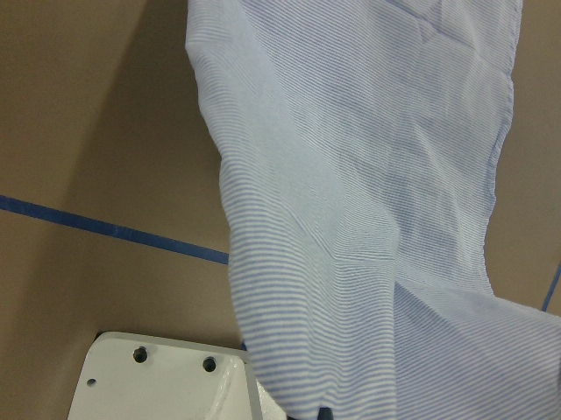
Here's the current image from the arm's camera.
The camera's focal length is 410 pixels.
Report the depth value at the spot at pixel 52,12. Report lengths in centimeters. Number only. 28.2
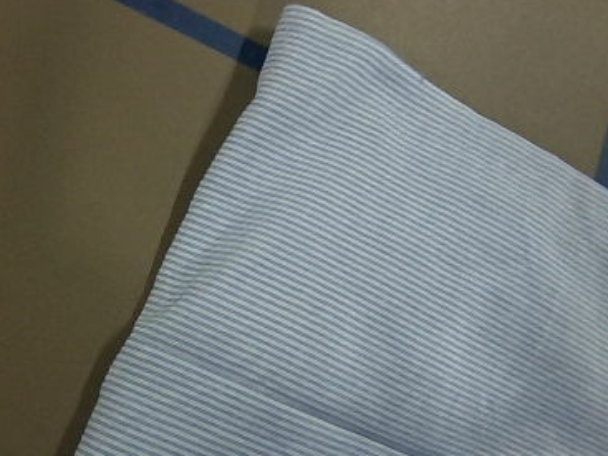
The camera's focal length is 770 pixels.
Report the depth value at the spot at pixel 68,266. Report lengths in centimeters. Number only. 25.3
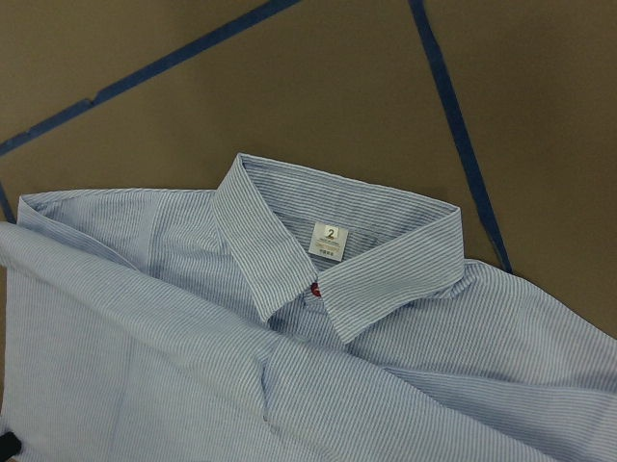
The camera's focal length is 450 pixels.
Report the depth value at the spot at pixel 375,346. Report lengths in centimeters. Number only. 32.6
